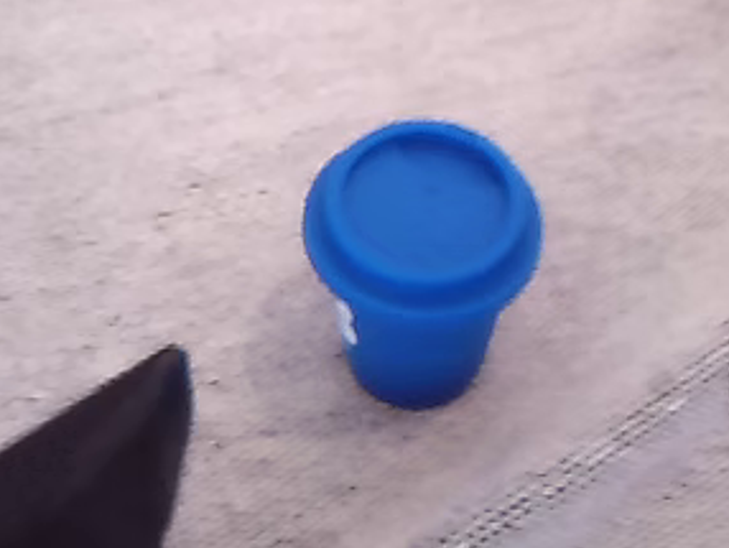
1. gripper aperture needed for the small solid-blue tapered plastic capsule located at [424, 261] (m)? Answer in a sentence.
The breadth of the small solid-blue tapered plastic capsule located at [424, 261] is about 0.032 metres.
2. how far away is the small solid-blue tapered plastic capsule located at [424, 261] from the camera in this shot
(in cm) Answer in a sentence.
The camera sees the small solid-blue tapered plastic capsule located at [424, 261] at a depth of 16.5 centimetres.
